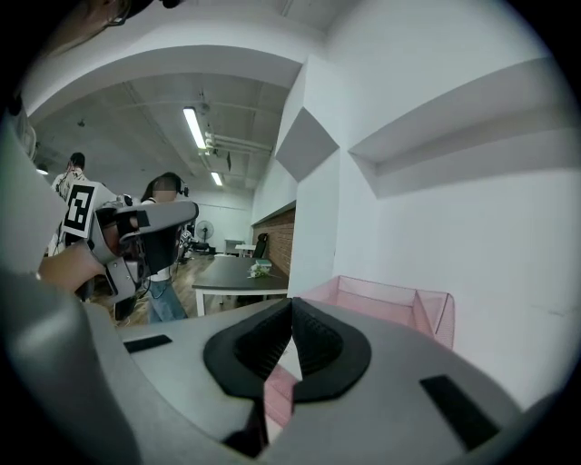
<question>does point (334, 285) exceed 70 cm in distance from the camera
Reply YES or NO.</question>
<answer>NO</answer>
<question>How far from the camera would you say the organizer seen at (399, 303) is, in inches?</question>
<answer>10.6 in</answer>
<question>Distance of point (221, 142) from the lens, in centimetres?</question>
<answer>227.9 cm</answer>
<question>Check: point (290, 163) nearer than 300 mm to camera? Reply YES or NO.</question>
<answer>NO</answer>
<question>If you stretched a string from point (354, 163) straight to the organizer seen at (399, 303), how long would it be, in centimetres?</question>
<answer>47.1 cm</answer>
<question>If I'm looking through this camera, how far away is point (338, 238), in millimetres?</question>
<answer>421 mm</answer>
